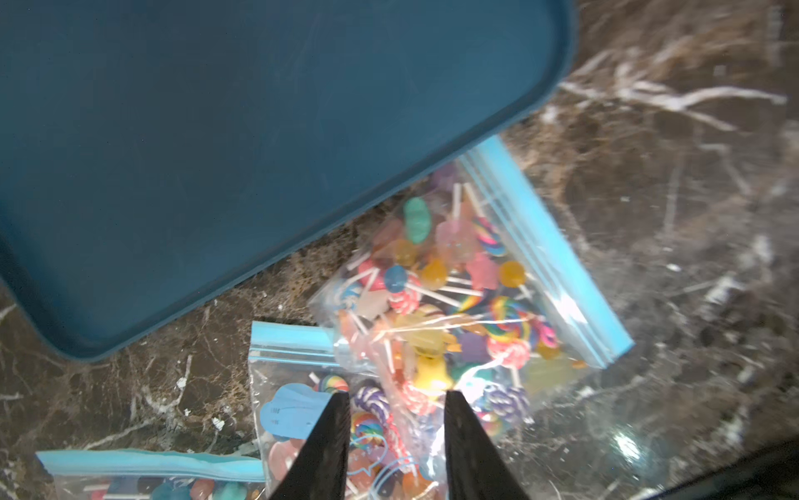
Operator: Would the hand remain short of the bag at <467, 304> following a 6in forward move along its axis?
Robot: no
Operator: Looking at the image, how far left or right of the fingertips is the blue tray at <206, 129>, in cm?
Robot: left: 11.2cm
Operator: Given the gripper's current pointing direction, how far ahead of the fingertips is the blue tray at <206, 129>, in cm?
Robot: 11.6cm
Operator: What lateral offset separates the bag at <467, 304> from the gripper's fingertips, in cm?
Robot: right: 4.1cm
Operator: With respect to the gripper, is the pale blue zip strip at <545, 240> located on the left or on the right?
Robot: right
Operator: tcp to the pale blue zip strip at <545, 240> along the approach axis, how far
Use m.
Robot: 0.091m
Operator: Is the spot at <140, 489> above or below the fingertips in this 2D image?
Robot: below
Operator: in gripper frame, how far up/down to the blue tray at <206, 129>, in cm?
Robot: up: 7.3cm
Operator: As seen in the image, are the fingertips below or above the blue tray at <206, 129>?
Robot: below
